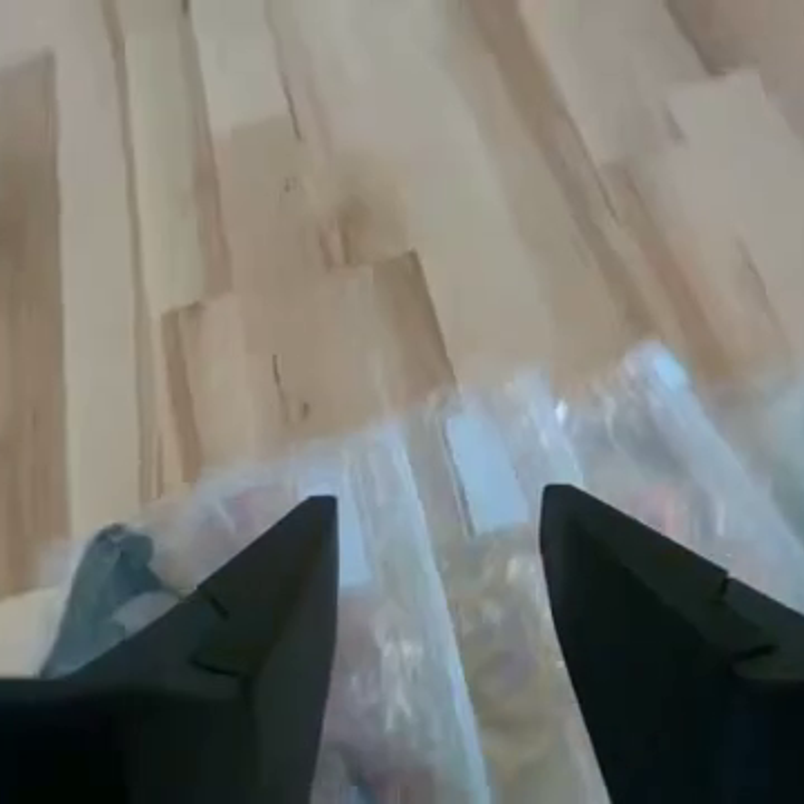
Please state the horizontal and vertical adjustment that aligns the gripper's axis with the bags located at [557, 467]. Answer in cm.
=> Right: 5.6 centimeters; down: 5.8 centimeters
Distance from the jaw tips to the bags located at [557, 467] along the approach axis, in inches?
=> 5.5 inches
